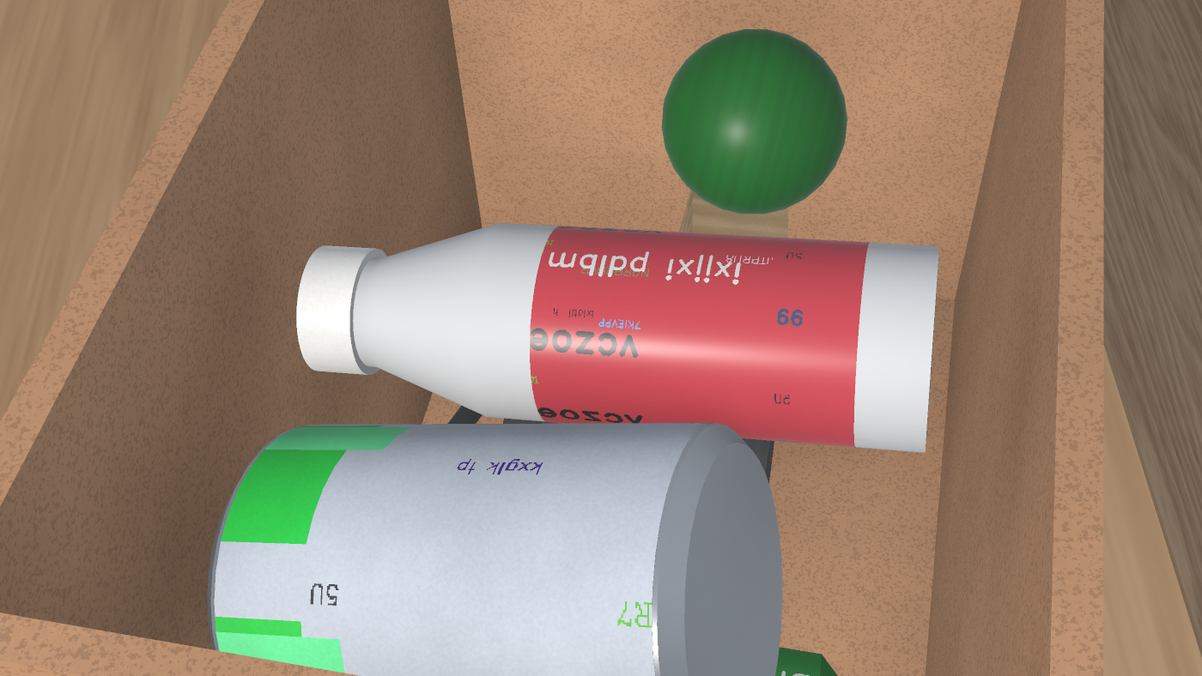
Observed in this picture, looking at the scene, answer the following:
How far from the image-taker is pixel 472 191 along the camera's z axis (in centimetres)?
57.3

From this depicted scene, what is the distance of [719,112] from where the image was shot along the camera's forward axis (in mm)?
444

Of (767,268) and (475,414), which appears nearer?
(767,268)

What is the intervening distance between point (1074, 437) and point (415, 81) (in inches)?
10.79

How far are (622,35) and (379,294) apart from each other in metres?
0.19

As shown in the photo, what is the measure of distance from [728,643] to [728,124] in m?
0.18

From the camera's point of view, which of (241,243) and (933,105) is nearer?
(241,243)

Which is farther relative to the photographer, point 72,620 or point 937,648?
point 937,648

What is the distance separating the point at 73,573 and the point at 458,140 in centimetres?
27.3

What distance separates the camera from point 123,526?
1.055 feet

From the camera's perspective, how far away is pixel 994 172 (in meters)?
0.47

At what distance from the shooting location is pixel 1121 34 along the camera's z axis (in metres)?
1.81

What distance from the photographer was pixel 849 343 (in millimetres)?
313

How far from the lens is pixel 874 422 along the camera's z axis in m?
0.32

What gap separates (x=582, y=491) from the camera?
11.87 inches

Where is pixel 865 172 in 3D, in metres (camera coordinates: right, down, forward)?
(0.092, -0.058, 0.531)

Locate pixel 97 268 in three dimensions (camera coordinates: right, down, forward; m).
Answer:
(-0.102, -0.014, 0.307)
